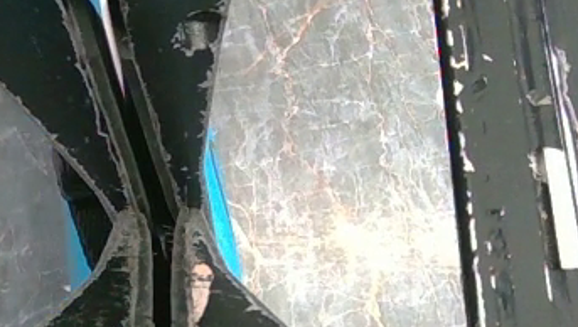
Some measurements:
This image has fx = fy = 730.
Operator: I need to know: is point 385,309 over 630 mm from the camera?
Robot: no
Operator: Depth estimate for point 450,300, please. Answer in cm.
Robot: Close to 40.8 cm.
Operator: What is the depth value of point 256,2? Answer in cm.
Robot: It's 45.3 cm away.
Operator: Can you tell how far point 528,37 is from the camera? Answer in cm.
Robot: 47.0 cm from the camera.
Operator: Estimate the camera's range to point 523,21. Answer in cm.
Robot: 47.4 cm.
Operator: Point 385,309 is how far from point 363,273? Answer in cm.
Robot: I'd say 2.1 cm.
